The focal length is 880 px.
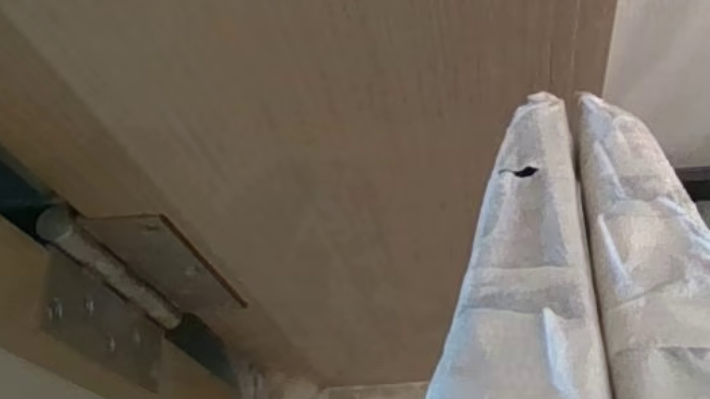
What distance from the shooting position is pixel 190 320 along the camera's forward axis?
61.5cm

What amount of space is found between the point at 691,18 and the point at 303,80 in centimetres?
32.7

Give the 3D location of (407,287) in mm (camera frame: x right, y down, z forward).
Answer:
(33, 53, 534)

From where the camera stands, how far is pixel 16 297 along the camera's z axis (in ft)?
1.470

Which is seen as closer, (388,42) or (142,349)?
(388,42)

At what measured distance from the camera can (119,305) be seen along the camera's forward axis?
543 millimetres

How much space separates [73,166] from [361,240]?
0.479 ft

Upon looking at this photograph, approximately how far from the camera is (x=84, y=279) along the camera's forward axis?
0.502 m

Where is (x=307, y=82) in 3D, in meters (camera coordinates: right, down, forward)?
(-0.016, -0.043, 0.329)

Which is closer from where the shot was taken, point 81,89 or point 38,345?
point 81,89

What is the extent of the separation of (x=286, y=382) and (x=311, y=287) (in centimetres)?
23.8

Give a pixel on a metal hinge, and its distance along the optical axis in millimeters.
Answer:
(111, 301), 532 millimeters

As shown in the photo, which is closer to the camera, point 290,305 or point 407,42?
point 407,42

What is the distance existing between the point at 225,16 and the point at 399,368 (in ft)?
1.467

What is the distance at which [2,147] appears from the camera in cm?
40.2

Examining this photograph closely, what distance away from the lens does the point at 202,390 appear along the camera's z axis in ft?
2.184

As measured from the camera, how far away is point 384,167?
1.305 ft

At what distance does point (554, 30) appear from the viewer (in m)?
0.300
